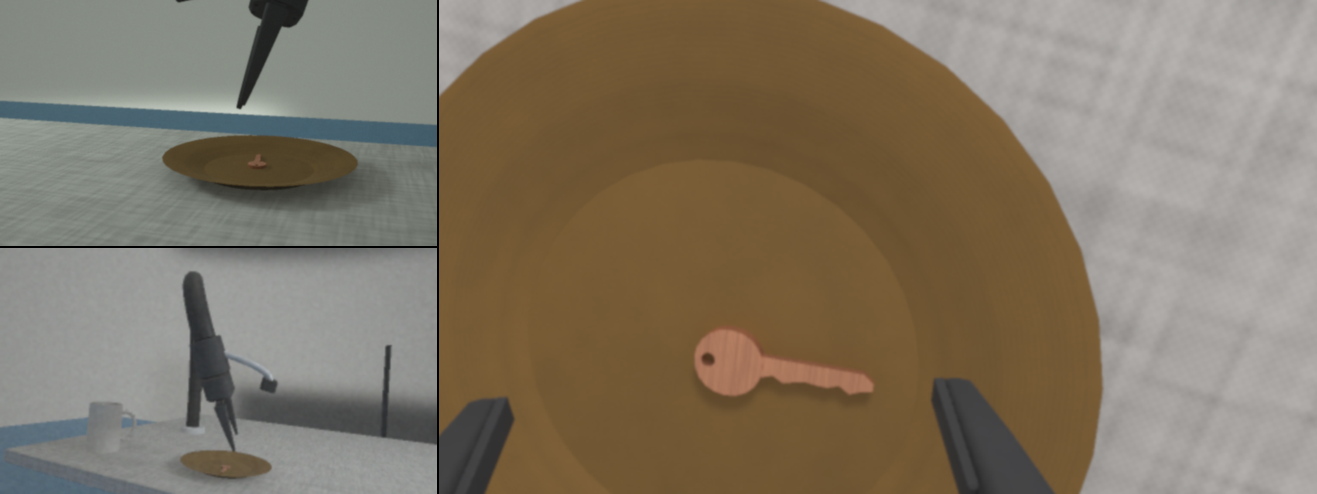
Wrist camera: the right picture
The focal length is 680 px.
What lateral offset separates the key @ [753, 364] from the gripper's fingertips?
0.4 cm right
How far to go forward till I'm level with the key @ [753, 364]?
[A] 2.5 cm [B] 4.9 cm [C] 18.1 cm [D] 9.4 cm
B
